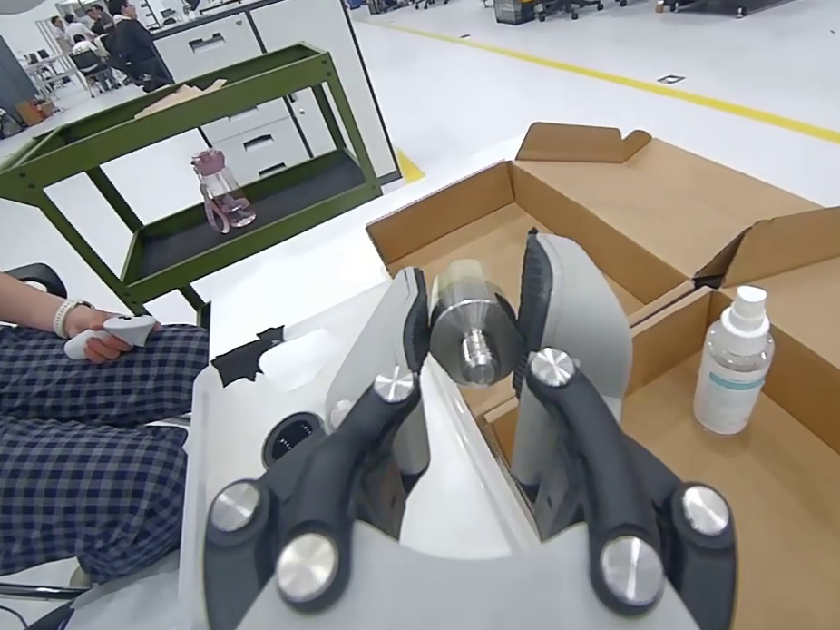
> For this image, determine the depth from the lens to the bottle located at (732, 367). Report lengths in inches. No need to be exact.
10 inches.
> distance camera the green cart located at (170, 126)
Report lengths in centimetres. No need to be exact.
84 centimetres.
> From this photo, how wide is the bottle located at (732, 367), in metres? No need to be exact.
0.04 metres.
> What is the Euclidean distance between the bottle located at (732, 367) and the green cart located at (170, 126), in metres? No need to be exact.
1.02 metres.
